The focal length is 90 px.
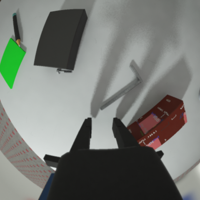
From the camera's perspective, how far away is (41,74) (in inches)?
4.28

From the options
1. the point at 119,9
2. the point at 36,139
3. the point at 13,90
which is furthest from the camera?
the point at 36,139

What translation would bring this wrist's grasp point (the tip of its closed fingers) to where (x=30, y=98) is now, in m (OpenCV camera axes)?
(-0.120, -0.034, 0.003)

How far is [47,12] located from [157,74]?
19.8 centimetres

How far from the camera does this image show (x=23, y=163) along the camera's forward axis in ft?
4.38

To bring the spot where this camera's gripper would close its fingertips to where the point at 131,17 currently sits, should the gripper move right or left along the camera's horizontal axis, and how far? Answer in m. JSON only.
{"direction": "right", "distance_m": 0.041}

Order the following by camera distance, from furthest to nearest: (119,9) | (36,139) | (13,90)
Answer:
(36,139)
(13,90)
(119,9)

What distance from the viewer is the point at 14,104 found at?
125 mm

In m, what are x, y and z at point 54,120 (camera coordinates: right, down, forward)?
(-0.072, 0.033, 0.127)

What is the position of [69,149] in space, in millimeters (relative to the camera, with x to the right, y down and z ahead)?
(-55, 90, 142)

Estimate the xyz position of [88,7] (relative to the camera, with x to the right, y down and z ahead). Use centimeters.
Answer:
(-1.5, -13.3, 7.9)

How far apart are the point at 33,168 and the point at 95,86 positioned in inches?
105.48

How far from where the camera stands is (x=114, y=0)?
7.4 centimetres

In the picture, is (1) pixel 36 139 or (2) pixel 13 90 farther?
(1) pixel 36 139

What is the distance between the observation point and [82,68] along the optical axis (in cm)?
10.5

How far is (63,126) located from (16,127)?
142mm

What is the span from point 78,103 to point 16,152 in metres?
2.55

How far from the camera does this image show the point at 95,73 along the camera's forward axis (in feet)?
0.35

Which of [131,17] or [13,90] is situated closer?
[131,17]

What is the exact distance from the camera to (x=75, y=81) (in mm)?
110

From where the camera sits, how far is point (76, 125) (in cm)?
12.7

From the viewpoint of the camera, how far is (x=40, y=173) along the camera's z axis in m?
1.35

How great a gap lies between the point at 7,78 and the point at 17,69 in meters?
0.04

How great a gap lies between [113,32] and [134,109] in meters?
0.11

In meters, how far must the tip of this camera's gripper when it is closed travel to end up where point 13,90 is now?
0.18

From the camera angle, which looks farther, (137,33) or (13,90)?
(13,90)

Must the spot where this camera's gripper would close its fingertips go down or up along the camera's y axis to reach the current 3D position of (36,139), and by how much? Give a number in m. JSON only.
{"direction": "down", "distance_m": 0.053}
